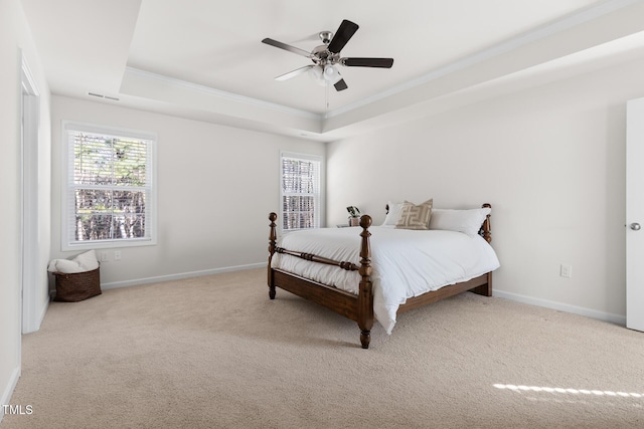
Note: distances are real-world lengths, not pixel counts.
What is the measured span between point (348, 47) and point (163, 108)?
2.45 m

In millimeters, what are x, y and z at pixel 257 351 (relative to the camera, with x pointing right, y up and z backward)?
(-469, -989, -2244)

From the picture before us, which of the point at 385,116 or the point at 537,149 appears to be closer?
the point at 537,149

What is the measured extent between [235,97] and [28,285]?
3054 mm

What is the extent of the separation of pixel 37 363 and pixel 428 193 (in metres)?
4.26

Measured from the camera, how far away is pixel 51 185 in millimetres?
3520

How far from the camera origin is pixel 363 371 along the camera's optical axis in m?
1.98

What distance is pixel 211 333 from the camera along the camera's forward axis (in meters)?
2.56

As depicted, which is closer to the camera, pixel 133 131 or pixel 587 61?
pixel 587 61

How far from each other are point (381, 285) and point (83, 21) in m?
2.78

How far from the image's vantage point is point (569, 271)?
3.11 meters

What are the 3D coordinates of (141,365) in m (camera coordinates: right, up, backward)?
(-1.18, -0.98, -2.03)

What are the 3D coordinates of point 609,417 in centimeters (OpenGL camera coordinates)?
(143, -101, -155)

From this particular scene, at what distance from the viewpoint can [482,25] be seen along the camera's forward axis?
2.66 meters

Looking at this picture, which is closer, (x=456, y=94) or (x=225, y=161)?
(x=456, y=94)

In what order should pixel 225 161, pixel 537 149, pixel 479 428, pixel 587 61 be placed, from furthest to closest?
1. pixel 225 161
2. pixel 537 149
3. pixel 587 61
4. pixel 479 428

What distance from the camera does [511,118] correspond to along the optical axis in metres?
3.50

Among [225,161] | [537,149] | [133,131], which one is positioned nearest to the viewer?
[537,149]

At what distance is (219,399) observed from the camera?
168cm

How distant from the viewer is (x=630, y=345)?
233cm

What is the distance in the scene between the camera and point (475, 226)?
11.3 feet

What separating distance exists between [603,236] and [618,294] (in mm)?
532

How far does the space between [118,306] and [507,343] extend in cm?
360
